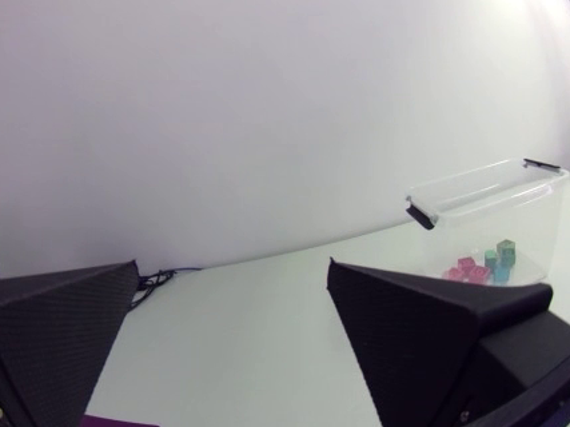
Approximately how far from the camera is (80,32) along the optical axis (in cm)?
64.6

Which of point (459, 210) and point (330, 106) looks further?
point (330, 106)

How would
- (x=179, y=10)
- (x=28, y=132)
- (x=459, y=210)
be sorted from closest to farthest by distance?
(x=459, y=210) → (x=179, y=10) → (x=28, y=132)

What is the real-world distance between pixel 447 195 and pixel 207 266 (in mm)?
667

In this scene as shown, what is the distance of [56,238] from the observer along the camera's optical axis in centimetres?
82.8

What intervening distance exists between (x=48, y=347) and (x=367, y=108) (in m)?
0.809

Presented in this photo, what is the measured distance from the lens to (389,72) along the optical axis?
2.354 ft

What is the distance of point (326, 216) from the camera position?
828mm

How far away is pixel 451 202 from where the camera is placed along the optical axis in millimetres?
507

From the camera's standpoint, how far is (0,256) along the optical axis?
33.72 inches

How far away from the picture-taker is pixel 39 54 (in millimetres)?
651

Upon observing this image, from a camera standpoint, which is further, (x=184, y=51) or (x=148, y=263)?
(x=148, y=263)

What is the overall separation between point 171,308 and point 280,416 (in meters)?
0.428

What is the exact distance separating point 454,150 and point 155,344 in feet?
2.975

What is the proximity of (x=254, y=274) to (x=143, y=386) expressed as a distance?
41.1cm

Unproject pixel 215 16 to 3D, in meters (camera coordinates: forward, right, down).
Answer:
(0.663, -0.165, -0.521)

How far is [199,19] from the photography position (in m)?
0.662

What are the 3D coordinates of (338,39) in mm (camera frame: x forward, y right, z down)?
(692, 157, -447)

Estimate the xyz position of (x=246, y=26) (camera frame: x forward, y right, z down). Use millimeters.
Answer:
(675, -84, -486)

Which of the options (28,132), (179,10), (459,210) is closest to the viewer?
(459,210)

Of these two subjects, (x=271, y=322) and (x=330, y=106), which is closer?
(x=271, y=322)

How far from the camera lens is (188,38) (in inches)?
26.64

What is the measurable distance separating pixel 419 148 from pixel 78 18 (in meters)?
1.106
